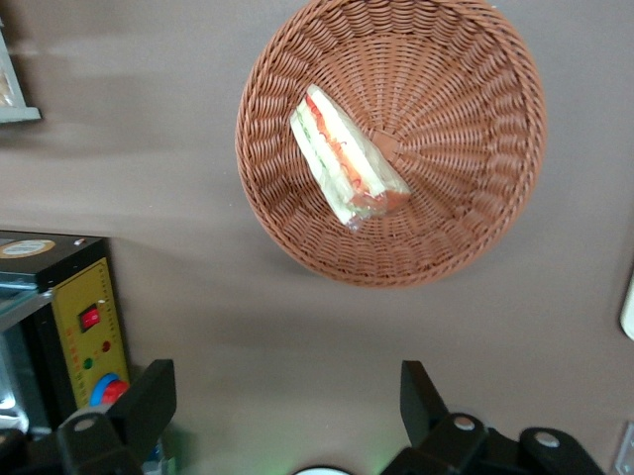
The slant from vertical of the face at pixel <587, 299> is 90°.
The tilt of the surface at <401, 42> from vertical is 86°.
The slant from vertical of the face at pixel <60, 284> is 3°.
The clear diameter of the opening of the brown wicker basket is 27 cm.
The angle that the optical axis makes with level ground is 69°.
